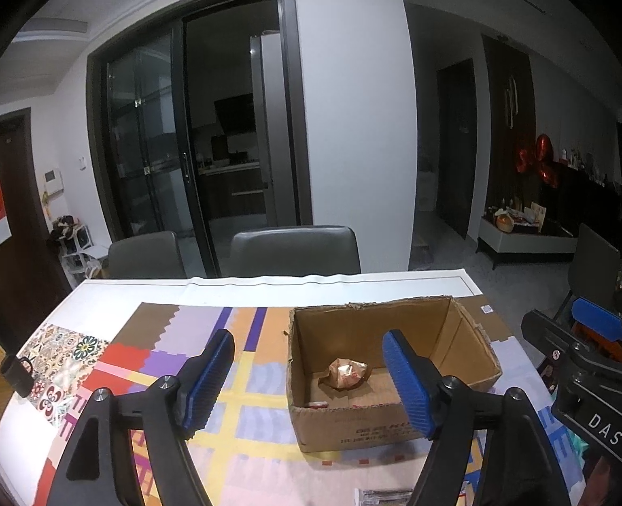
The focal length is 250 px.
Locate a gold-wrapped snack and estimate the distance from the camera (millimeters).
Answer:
(346, 373), 318 millimeters

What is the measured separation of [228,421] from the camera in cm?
30.2

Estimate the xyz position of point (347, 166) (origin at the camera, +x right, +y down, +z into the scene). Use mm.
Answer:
(190, -453, 1244)

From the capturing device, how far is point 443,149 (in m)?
2.81

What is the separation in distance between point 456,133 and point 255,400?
3.26 m

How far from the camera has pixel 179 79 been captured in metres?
1.08

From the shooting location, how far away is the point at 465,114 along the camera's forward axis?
2.09m

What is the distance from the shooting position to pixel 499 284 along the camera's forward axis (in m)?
1.68

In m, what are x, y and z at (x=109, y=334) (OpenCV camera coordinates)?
(-0.527, 0.204, 0.465)

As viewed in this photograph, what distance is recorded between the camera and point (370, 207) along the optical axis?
1.34m

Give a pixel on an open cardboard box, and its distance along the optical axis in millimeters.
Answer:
(376, 428), 211 millimeters

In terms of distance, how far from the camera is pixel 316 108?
1113 mm

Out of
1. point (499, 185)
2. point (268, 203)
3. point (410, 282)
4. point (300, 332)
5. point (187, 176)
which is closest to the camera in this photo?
point (300, 332)

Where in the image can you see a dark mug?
(16, 375)

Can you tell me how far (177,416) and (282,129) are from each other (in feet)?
4.71

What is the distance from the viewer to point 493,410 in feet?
0.19

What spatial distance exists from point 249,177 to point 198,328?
297.2cm

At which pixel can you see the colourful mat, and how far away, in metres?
(121,365), 0.381 metres

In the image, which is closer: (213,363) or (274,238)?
(213,363)

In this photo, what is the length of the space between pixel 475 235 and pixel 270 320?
2545 mm

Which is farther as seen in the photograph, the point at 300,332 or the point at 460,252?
the point at 460,252
